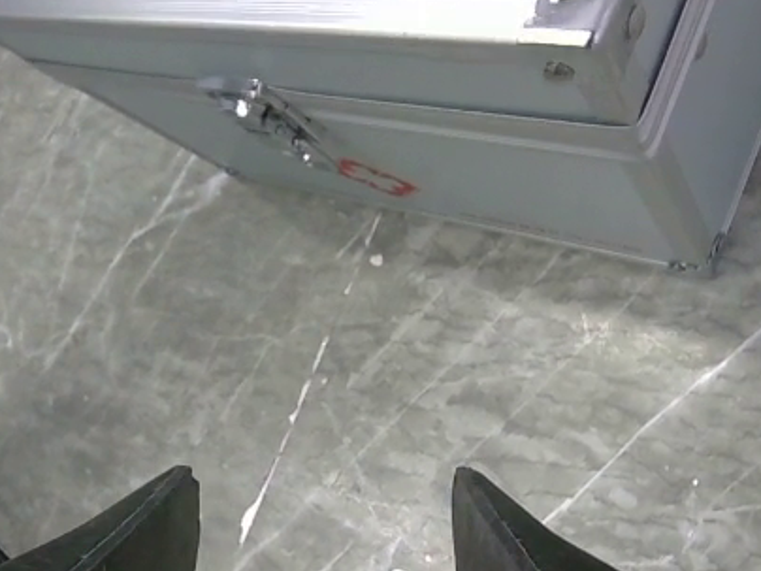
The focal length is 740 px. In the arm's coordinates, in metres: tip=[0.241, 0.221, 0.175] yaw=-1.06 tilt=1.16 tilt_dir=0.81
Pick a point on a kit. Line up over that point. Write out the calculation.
Kit: at (571, 95)
Going straight down, the gripper lands at: (578, 511)
Error right in the image: about 0.048 m
Error up in the image: about 0.082 m
Image right, in the arm's axes = (cos(yaw), sin(yaw)) = (cos(-1.06), sin(-1.06)) = (0.489, -0.872)
Image up, in the arm's axes = (-sin(yaw), cos(yaw)) = (0.872, 0.489)
Move = error right * image right + error up * image up = 0.048 * (0.489, -0.872) + 0.082 * (0.872, 0.489) = (0.095, -0.002) m
New position = tip + move = (0.241, 0.221) + (0.095, -0.002) = (0.336, 0.219) m
Length of the move = sqrt(0.095^2 + (-0.002)^2) = 0.095 m
Already lined up (within 0.02 m)? 0.095 >= 0.02, so no
